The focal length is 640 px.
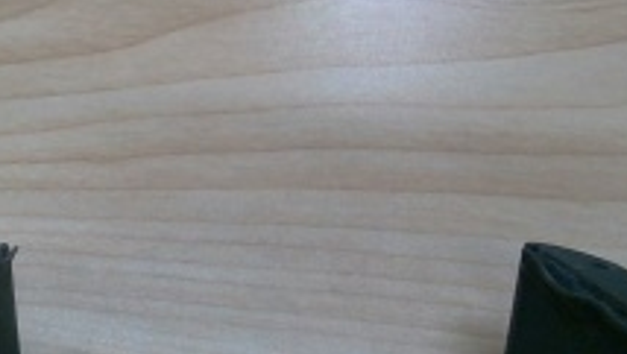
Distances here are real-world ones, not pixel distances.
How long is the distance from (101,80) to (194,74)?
21 mm

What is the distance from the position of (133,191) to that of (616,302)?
8.2 centimetres

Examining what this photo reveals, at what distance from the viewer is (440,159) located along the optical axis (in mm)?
128

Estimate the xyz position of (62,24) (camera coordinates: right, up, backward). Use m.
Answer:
(-0.059, 0.036, -0.146)

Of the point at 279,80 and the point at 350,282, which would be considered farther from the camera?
the point at 279,80

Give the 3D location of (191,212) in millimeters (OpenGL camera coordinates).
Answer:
(-23, -7, -118)

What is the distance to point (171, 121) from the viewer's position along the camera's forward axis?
13.0cm

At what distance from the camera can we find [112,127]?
0.129 metres

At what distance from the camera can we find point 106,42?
0.143 metres

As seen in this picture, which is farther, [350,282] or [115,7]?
[115,7]

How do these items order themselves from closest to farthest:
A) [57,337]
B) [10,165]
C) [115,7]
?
[57,337]
[10,165]
[115,7]

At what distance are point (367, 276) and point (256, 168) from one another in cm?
3.0

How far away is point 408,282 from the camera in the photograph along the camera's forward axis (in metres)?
0.113

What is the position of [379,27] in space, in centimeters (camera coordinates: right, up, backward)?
(1.4, 3.3, -14.8)

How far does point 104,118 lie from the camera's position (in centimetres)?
13.0

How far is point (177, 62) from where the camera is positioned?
140 mm

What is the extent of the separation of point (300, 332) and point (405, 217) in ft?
0.098

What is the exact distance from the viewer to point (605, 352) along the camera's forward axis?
0.074 metres

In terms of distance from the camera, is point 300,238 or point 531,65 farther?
point 531,65

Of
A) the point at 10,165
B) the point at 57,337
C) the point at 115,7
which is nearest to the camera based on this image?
the point at 57,337

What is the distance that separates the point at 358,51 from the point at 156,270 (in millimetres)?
66

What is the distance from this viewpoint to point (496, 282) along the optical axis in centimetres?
11.4

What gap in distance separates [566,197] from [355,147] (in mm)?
39
